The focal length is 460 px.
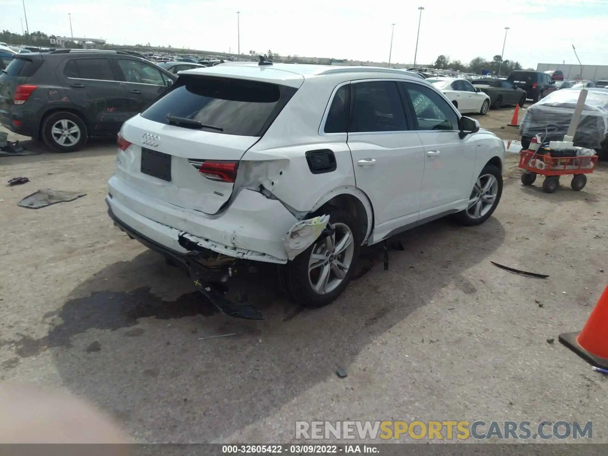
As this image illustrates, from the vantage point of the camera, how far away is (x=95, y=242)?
4.82 m

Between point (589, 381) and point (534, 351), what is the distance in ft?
1.28

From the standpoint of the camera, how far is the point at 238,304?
3.28m

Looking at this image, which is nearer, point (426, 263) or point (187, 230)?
point (187, 230)

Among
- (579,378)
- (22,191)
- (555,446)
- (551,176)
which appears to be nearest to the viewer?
(555,446)

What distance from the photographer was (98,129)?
929 cm

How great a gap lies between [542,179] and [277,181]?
747cm

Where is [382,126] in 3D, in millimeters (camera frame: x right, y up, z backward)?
(695, 906, -4059)

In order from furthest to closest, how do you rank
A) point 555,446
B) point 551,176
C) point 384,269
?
point 551,176 > point 384,269 > point 555,446

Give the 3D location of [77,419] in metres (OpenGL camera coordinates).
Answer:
(-1.26, -1.07, -2.55)

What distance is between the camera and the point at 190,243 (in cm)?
317

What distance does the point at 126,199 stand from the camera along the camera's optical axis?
3627 millimetres

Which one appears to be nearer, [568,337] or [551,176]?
[568,337]

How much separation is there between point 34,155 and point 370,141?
7478 mm

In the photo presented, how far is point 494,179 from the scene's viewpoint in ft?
19.3

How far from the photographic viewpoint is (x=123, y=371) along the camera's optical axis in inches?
115

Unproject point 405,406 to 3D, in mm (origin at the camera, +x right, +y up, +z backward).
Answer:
(618, -1087, -2777)

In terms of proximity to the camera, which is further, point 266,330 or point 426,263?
point 426,263

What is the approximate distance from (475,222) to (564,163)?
3.03 metres

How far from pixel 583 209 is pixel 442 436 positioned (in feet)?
19.0

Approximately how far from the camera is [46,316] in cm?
346

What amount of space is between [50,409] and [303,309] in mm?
1882

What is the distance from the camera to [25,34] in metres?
72.9
